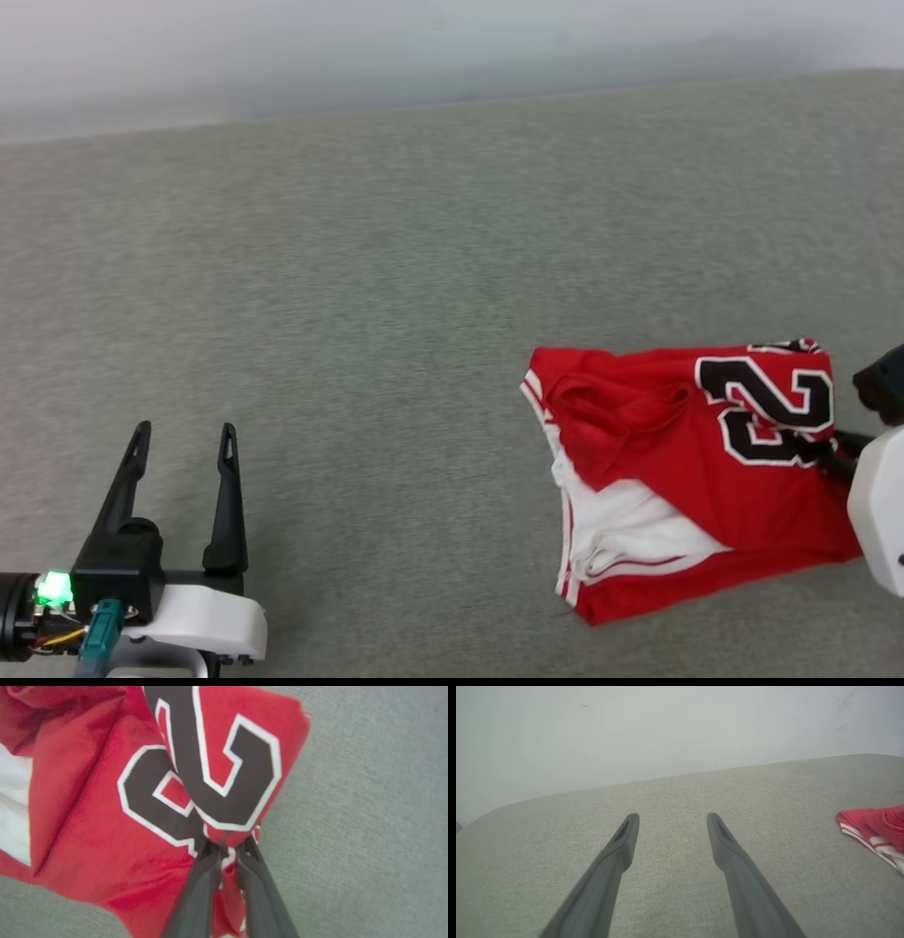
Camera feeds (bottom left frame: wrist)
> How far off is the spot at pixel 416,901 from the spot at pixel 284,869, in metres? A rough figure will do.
0.12 metres
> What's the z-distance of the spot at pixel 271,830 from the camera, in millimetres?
151 millimetres
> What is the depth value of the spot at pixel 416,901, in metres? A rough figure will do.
0.16 metres
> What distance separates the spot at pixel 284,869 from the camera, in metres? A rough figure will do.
0.15 metres
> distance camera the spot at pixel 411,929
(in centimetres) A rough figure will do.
15 centimetres
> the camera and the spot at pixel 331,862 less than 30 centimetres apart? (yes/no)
yes
